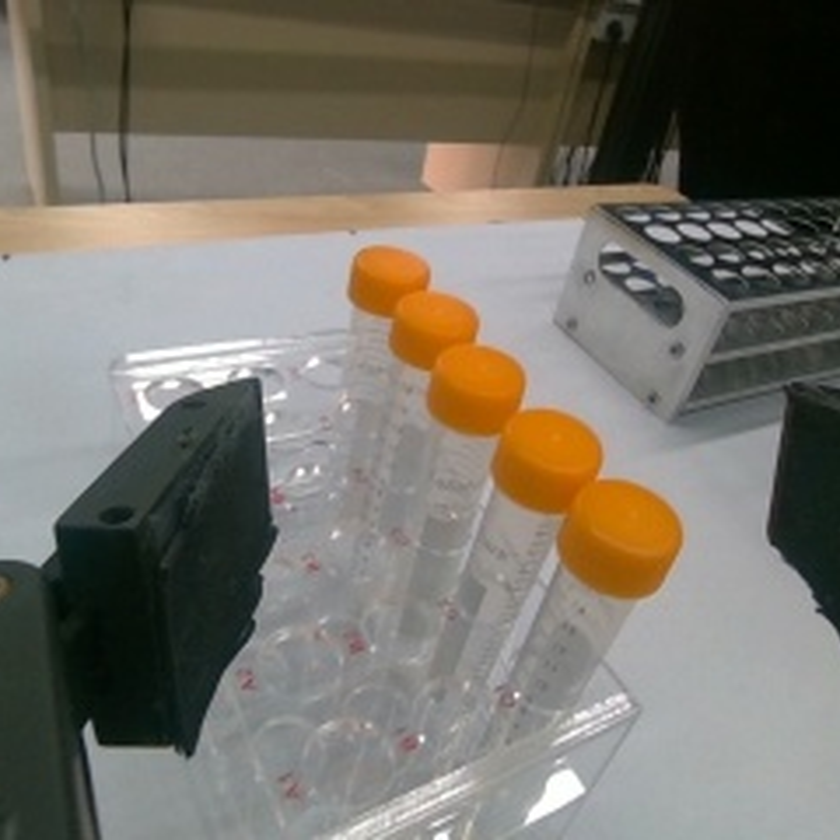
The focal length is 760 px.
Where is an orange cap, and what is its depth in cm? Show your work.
Location: (551, 456)
Endpoints: (502, 438), (590, 482)
Size in pixels = sqrt((590 - 502)^2 + (482 - 438)^2) = 98 px
Actual size ≈ 1.9 cm
Depth = focal length * actual size / size in pixels = 760 * 1.9 / 98 = 14.7 cm
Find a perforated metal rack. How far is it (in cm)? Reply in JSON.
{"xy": [729, 299], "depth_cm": 34.3}
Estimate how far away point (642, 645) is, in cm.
27.0
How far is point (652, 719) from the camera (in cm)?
24.7
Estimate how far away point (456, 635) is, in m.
0.174
